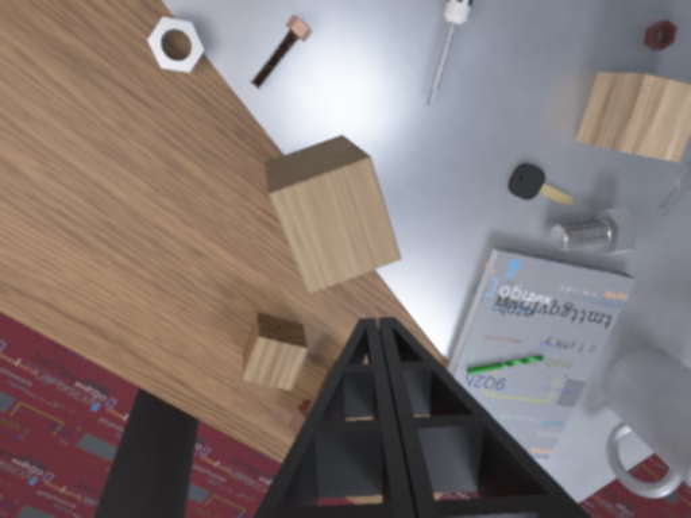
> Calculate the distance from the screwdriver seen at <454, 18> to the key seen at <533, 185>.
5.1 in
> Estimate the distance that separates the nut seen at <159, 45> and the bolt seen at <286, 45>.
2.7 in
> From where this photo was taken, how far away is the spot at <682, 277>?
16.1 in
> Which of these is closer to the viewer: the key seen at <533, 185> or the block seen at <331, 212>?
The block
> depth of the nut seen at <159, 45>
10.5 in
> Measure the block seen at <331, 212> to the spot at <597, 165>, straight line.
8.8 in
